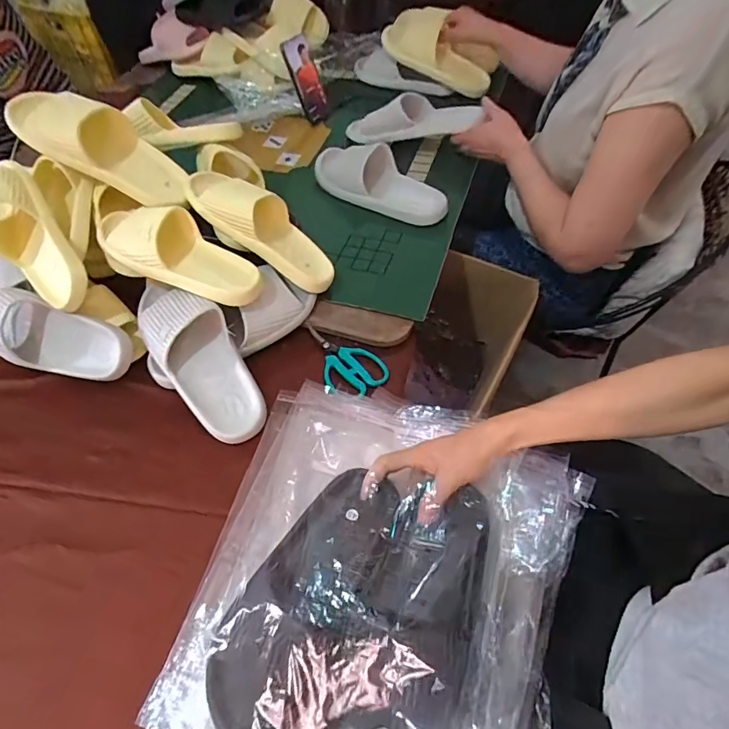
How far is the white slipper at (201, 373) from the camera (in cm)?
61.0
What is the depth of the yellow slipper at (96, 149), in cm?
65.2
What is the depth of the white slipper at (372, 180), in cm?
82.4
